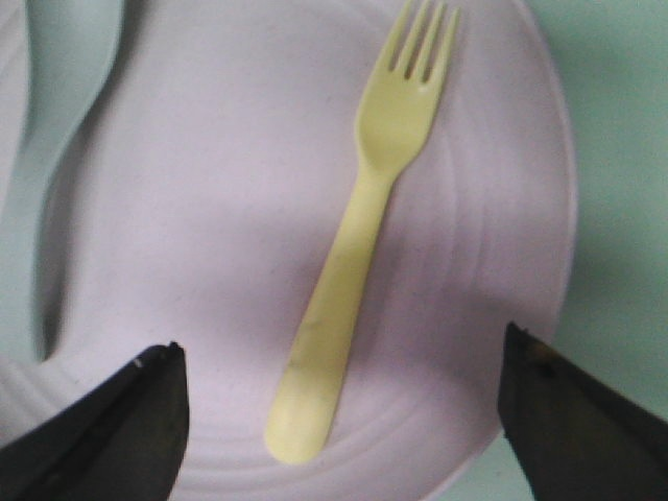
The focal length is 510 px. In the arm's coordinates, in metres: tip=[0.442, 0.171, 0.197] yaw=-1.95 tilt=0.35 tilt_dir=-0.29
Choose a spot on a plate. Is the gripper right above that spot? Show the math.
Plate: at (203, 192)
Where the gripper would land: (348, 326)
Offset right in the image ≈ -0.052 m
Offset up in the image ≈ 0.049 m
Image right, in the arm's axes = (cos(yaw), sin(yaw)) = (cos(-1.95), sin(-1.95)) = (-0.370, -0.929)
Image up, in the arm's axes = (-sin(yaw), cos(yaw)) = (0.929, -0.370)
Move = offset right · image right + offset up · image up = -0.052 · (-0.370, -0.929) + 0.049 · (0.929, -0.370) = (0.065, 0.030) m
Target = tip + move = (0.442, 0.171) + (0.065, 0.030) = (0.507, 0.201) m
Length of the move = √(0.065² + 0.030²) = 0.072 m
Lined up (within 0.02 m)? 0.072 ≥ 0.02, so no
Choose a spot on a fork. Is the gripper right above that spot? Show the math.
Fork: at (404, 88)
Where the gripper would land: (348, 326)
Offset right in the image ≈ 0.021 m
Offset up in the image ≈ 0.084 m
Image right, in the arm's axes = (cos(yaw), sin(yaw)) = (cos(-1.95), sin(-1.95)) = (-0.370, -0.929)
Image up, in the arm's axes = (-sin(yaw), cos(yaw)) = (0.929, -0.370)
Move = offset right · image right + offset up · image up = 0.021 · (-0.370, -0.929) + 0.084 · (0.929, -0.370) = (0.070, -0.051) m
Target = tip + move = (0.442, 0.171) + (0.070, -0.051) = (0.512, 0.120) m
Length of the move = √(0.070² + (-0.051)²) = 0.087 m
Lined up (within 0.02 m)? 0.087 ≥ 0.02, so no
